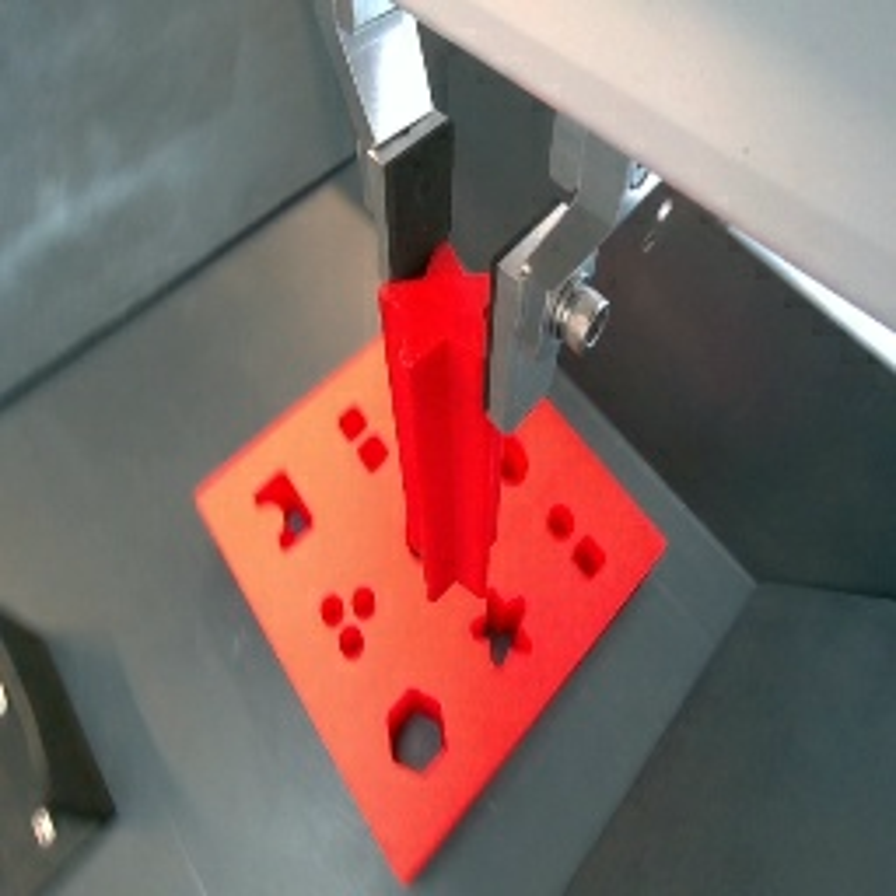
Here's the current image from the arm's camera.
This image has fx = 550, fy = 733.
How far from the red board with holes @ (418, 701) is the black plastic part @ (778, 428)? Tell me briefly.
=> It's about 27.0 cm.
